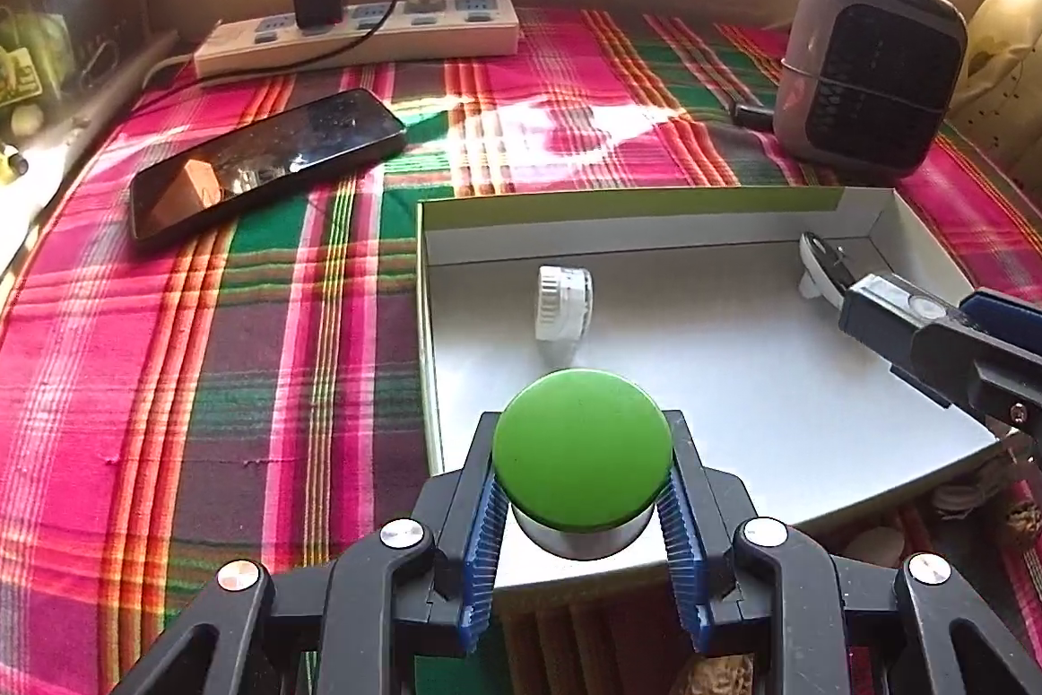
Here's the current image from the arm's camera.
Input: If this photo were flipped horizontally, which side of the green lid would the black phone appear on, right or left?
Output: right
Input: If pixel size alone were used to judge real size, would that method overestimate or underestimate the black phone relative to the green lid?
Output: underestimate
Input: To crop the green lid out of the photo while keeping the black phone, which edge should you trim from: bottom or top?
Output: bottom
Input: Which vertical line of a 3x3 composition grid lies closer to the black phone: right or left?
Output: left
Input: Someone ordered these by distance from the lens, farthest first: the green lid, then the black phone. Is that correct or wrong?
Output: wrong
